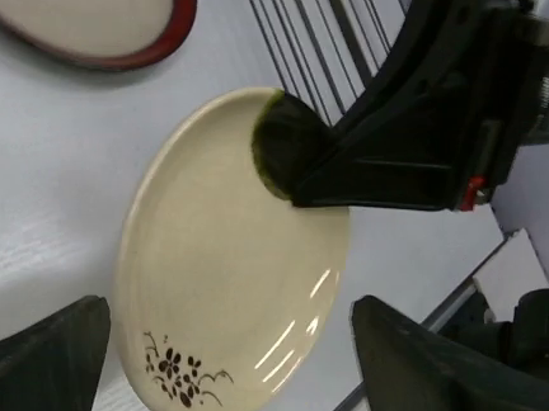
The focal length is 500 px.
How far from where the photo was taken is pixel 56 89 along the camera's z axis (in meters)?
0.330

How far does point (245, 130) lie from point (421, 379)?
0.146 m

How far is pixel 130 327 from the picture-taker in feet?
0.559

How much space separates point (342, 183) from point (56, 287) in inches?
7.07

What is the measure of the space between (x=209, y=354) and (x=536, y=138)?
19.6 cm

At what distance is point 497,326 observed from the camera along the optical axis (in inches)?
19.74

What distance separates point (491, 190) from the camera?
25.1 centimetres

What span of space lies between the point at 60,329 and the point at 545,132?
24.3 centimetres

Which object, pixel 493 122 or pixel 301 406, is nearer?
pixel 493 122

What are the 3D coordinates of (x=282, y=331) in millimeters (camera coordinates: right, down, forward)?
(4, 65, 252)

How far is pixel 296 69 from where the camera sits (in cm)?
50.8

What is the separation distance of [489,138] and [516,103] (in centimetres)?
1.9

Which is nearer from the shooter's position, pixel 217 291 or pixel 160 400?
pixel 160 400

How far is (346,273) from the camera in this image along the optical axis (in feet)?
1.535

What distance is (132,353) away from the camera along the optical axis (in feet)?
0.561

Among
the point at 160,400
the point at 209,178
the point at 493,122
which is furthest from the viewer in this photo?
the point at 493,122

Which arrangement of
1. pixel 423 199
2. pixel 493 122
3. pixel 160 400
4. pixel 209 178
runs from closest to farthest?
pixel 160 400
pixel 209 178
pixel 493 122
pixel 423 199

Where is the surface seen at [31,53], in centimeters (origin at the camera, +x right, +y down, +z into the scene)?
(-16.0, -10.0, 32.5)

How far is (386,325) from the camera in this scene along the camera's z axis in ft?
0.368

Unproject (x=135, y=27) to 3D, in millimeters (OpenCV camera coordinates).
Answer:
(-106, -135, 383)

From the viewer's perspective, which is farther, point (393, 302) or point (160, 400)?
point (393, 302)

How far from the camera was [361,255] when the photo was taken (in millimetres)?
490

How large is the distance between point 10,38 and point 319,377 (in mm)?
338
